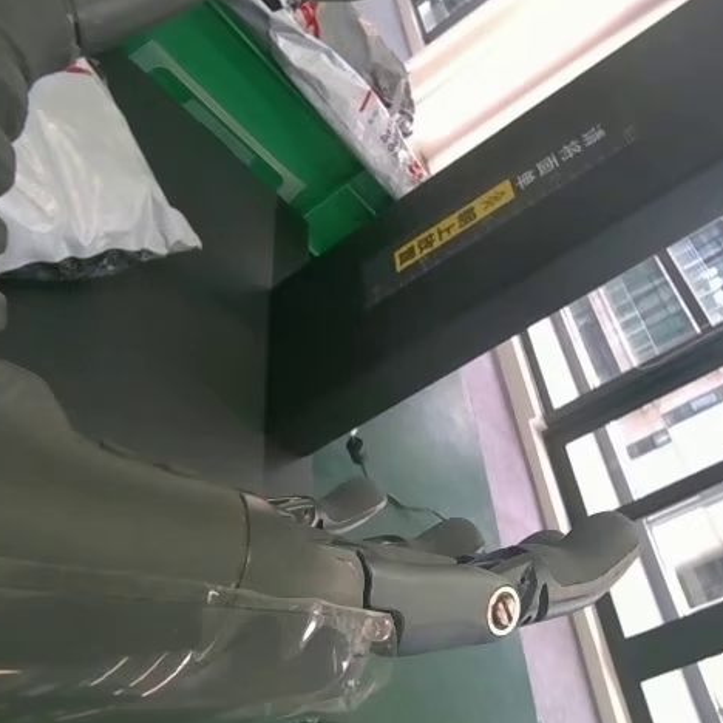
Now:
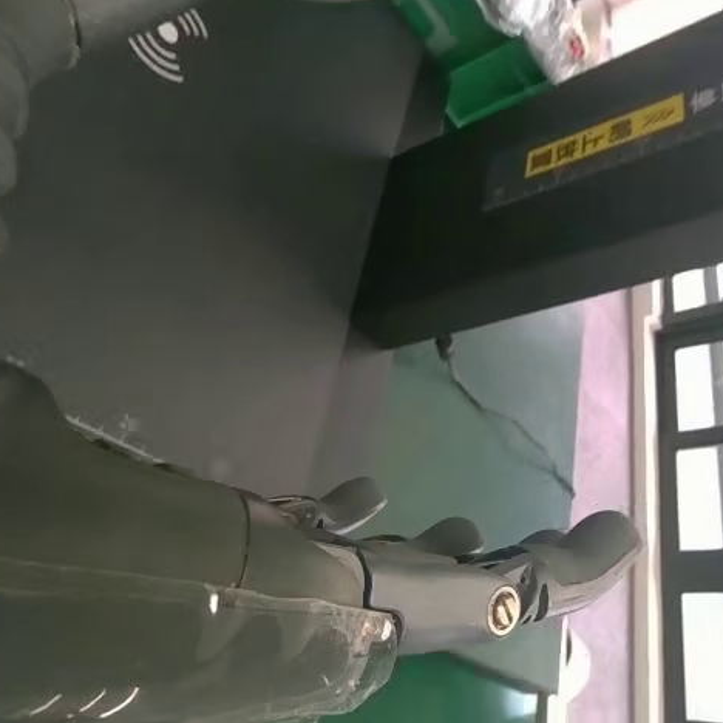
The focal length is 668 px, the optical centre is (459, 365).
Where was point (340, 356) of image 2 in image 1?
[263, 466]
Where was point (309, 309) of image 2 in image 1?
[224, 428]
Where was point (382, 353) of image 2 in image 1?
[301, 459]
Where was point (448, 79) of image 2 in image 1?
[304, 220]
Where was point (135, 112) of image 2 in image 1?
[30, 271]
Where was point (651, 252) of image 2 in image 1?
[518, 302]
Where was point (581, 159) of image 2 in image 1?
[440, 246]
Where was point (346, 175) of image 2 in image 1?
[233, 307]
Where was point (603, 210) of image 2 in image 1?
[470, 279]
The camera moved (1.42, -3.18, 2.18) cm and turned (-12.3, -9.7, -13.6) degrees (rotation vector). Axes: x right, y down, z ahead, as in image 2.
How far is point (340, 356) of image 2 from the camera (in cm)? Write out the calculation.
Match in image 1: (263, 466)
Lens distortion: small
Without the rotation = (263, 466) rotated by (12.3, 9.7, 13.6) degrees = (380, 288)
Parallax in y = 288 - 356 = -68 px
Pixels from centre = 288 - 365 = -77 px
Depth = (focal length × move down - pixels from centre × move ahead) / parallax = (668 × (-3.18) - (-77) × 2.18) / (-68) = (-2124.24 - (-167.86)) / (-68) = -1956.38 / (-68) = 28.8 cm
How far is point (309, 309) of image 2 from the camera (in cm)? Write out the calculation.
Match in image 1: (224, 428)
Lens distortion: small
Without the rotation = (224, 428) rotated by (12.3, 9.7, 13.6) degrees = (352, 243)
Parallax in y = 243 - 309 = -66 px
Pixels from centre = 243 - 365 = -122 px
Depth = (focal length × move down - pixels from centre × move ahead) / parallax = (668 × (-3.18) - (-122) × 2.18) / (-66) = (-2124.24 - (-265.96)) / (-66) = -1858.28 / (-66) = 28.2 cm
